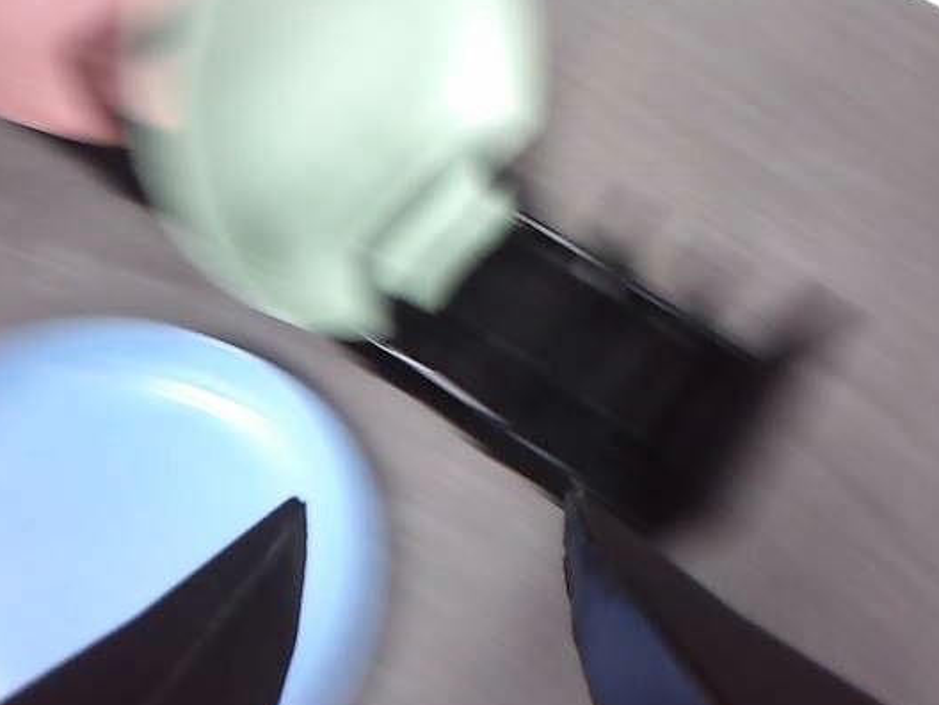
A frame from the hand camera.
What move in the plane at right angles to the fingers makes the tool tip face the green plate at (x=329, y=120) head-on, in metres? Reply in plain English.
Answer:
0.045 m to the left and 0.031 m up, roughly.
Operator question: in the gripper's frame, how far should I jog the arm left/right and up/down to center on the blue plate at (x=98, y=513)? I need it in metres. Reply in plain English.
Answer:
To line the gripper up with the blue plate at (x=98, y=513) in its own frame, it should move 0.134 m to the left and 0.112 m down.
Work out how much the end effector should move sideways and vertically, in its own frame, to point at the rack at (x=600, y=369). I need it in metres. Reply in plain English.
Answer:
To line the gripper up with the rack at (x=600, y=369) in its own frame, it should move 0.075 m to the right and 0.076 m down.
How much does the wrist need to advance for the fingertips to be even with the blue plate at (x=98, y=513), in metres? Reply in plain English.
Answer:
0.168 m forward.
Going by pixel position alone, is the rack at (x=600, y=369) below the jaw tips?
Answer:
No.
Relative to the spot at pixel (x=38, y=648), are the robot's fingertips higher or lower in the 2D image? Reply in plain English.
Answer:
In the 2D image, the robot's fingertips appear higher than the spot at pixel (x=38, y=648).
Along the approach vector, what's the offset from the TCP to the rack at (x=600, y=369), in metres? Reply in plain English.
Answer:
0.228 m forward.
